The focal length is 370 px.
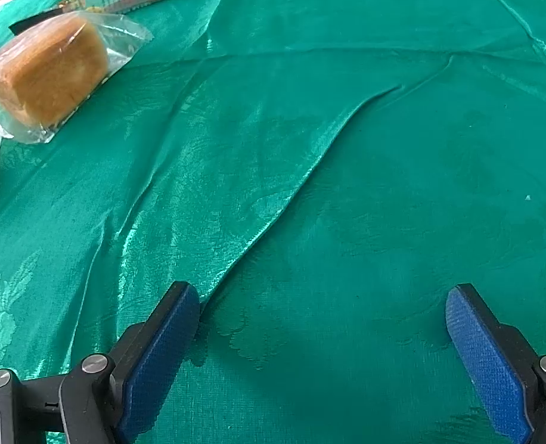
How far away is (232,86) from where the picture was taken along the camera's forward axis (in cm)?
18.3

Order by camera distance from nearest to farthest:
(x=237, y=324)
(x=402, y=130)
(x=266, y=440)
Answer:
1. (x=266, y=440)
2. (x=237, y=324)
3. (x=402, y=130)

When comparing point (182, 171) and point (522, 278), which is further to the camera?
point (182, 171)

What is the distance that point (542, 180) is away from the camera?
12.8cm

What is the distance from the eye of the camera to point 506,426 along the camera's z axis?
59mm

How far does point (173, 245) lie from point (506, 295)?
0.122 m

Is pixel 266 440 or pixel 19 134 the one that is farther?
pixel 19 134

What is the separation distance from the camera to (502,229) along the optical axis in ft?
0.394

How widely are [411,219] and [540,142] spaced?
0.087 m

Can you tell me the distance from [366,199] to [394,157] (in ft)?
0.084

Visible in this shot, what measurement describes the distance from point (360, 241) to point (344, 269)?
1.3 centimetres

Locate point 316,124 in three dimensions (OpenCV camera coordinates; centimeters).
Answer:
(1.9, -4.4, 16.0)

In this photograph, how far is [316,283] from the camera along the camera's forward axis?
0.121 meters

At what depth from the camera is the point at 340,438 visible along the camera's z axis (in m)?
0.093

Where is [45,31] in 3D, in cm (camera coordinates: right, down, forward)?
(-14.3, -10.9, 16.9)

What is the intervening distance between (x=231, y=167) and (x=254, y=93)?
49 millimetres

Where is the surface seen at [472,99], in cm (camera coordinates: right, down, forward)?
(10.1, -6.2, 15.9)

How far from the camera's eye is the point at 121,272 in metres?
0.131

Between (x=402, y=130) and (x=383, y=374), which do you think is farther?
(x=402, y=130)

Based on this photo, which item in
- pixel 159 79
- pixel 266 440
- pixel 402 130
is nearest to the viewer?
pixel 266 440

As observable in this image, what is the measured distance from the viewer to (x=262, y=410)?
10.0cm

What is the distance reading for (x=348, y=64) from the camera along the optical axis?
18.4 cm

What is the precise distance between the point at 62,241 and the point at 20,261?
0.086ft
